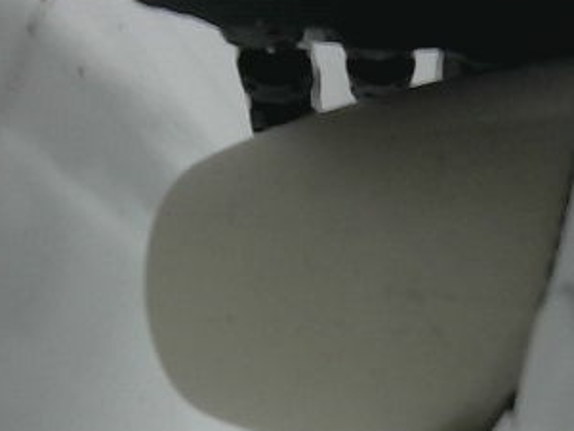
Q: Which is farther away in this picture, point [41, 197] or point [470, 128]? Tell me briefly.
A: It would be point [41, 197].
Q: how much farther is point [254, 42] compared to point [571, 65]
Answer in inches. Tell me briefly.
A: It's 1.9 in deeper.
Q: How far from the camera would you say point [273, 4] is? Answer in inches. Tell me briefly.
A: Approximately 4.6 in.
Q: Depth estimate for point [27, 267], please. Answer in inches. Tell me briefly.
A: Depth: 10.6 in.
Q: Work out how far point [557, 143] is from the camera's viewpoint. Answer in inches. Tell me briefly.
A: The camera is 4.6 in from point [557, 143].
